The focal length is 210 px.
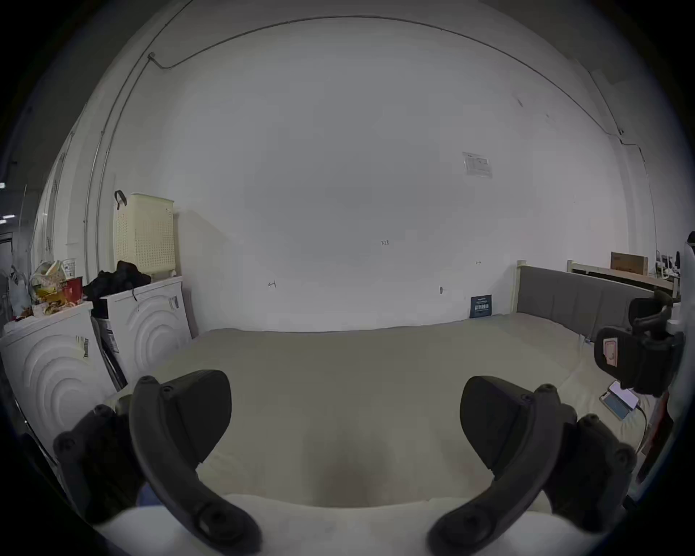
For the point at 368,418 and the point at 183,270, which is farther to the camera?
the point at 183,270

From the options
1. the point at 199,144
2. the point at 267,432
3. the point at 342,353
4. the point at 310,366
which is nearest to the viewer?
the point at 267,432

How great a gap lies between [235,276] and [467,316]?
4.797 feet

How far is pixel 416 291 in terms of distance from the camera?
1133 mm

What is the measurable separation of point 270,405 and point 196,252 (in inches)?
43.34

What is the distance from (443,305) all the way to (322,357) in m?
0.78

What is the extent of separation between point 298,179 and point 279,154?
0.21 meters

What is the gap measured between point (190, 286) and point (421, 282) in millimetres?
1482

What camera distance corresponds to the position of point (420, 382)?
0.59 m

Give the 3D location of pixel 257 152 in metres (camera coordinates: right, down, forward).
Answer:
(-0.540, -0.758, 1.006)

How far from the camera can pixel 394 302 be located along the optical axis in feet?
3.73

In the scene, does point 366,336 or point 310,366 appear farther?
point 366,336

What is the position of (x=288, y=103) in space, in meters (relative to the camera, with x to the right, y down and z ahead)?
(-0.378, -1.111, 0.954)

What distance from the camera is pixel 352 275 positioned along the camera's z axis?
3.661ft

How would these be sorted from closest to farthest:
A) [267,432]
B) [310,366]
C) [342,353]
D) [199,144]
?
1. [267,432]
2. [310,366]
3. [342,353]
4. [199,144]

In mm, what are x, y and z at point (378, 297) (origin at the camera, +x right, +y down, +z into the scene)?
(169, 105, 1133)

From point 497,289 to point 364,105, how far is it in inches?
57.08

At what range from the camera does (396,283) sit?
1.12m

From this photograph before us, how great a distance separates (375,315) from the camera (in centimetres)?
114.6

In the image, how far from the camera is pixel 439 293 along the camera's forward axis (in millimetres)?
1137

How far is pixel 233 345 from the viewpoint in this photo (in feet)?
2.91

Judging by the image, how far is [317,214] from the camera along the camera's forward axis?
1.07m

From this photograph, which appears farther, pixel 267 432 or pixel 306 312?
pixel 306 312
